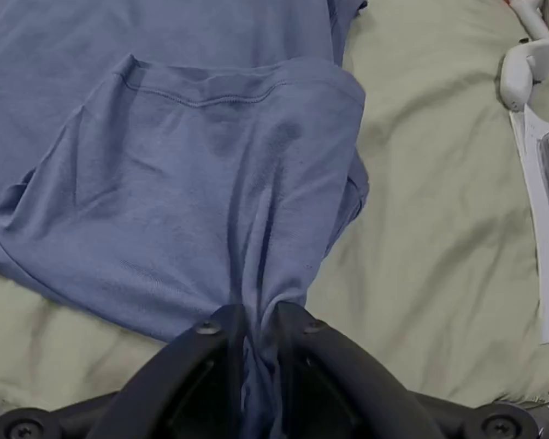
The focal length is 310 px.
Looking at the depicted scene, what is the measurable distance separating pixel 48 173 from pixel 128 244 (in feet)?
0.221

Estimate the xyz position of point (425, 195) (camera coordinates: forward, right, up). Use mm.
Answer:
(186, 98, 13)

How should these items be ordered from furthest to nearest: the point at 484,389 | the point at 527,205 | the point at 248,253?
the point at 527,205
the point at 484,389
the point at 248,253

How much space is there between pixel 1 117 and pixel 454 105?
365mm

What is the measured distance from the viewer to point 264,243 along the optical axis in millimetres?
132

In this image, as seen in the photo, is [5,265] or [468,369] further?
[468,369]

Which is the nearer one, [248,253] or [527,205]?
[248,253]

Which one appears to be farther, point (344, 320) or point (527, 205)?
point (527, 205)

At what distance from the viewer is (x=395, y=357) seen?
0.504ft

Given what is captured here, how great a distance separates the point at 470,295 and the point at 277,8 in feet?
0.874

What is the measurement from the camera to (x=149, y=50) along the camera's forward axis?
0.199 m

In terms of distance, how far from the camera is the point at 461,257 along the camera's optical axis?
0.174 m

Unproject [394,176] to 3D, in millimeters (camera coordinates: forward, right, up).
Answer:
(188, 77, 26)

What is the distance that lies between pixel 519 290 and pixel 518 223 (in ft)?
0.168

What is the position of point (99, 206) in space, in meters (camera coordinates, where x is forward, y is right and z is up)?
(0.149, -0.093, 0.004)

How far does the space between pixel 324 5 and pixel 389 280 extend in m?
0.222

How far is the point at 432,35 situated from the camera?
0.244 meters

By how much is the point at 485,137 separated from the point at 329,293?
184mm

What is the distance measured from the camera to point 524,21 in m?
0.291

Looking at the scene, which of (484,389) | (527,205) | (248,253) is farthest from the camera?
(527,205)

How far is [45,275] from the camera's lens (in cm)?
13.4

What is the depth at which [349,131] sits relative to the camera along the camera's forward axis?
14.8 centimetres

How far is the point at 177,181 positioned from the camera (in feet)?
0.507
